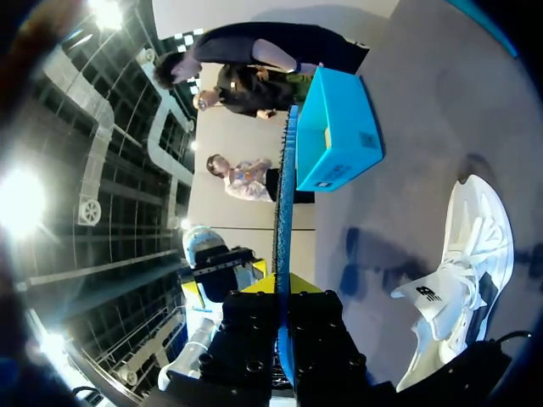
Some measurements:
The camera sees the spot at pixel (406, 310) at a depth of 25.0 centimeters.
The camera sees the spot at pixel (415, 274) at a depth of 25.3 centimeters.
The camera sees the spot at pixel (422, 127) at a depth of 22.9 centimeters.
The camera sees the spot at pixel (277, 133) at a depth of 189.5 centimeters.
The camera sees the spot at pixel (352, 258) at a depth of 51.9 centimeters.
The camera sees the spot at pixel (352, 245) at a depth of 52.5 centimeters.
From where the picture was taken, the spot at pixel (162, 134) is about 400.9 centimeters away.
